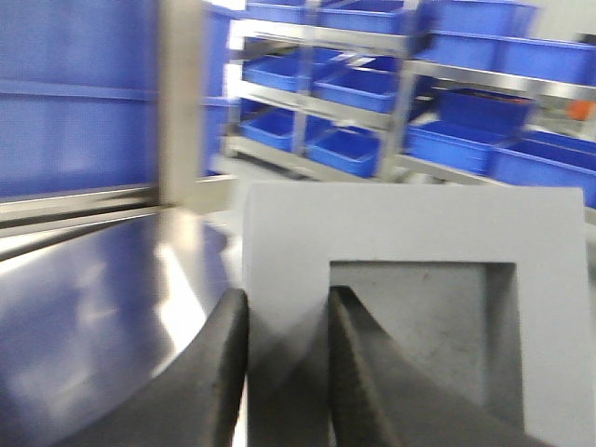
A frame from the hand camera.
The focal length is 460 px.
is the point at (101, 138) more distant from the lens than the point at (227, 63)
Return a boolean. false
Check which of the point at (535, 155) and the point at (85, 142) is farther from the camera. point at (535, 155)
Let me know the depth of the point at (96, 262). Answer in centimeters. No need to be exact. 57
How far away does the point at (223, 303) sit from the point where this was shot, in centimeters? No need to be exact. 11
